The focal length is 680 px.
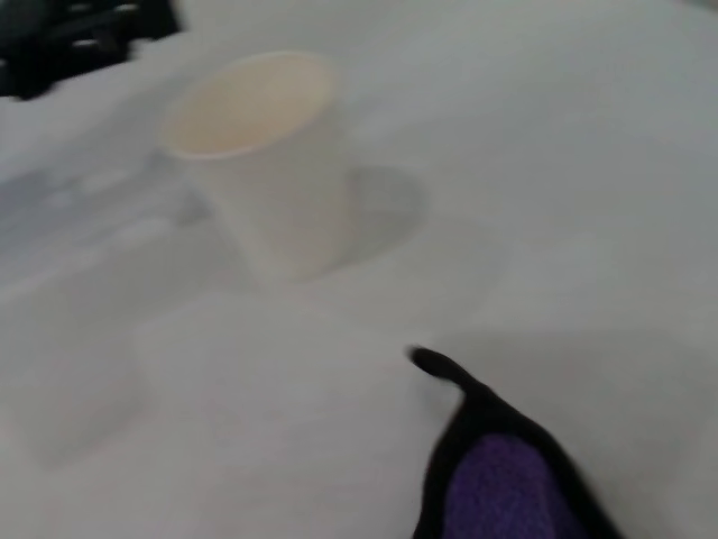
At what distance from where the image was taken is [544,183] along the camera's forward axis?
33.9 centimetres

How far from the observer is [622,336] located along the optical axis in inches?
10.75

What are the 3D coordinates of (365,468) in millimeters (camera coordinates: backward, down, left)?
(-264, 77, 1)

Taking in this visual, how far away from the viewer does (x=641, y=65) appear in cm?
38.3

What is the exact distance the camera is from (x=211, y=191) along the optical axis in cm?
28.8

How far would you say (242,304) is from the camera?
1.109 ft

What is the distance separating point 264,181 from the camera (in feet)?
0.930

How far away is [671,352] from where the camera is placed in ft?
0.866

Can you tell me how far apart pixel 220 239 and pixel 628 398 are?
22.6 cm

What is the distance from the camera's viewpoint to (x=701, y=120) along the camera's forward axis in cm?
34.2

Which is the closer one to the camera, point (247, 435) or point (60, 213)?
point (247, 435)

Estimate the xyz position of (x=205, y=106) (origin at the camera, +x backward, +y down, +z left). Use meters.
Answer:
(-0.310, -0.075, 0.073)

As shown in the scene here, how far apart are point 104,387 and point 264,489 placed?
0.345 feet

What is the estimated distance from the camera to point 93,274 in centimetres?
38.5

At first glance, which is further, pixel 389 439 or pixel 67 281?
pixel 67 281

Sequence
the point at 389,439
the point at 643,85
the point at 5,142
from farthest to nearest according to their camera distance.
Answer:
1. the point at 5,142
2. the point at 643,85
3. the point at 389,439

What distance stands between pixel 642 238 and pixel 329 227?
142 millimetres

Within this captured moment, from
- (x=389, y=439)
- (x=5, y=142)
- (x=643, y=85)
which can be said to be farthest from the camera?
(x=5, y=142)

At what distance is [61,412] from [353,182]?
0.614 ft

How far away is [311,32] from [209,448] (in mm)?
331

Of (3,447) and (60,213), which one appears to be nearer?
(3,447)

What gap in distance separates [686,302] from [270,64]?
0.674ft

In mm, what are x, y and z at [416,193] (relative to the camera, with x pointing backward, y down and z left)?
(-358, -41, -26)
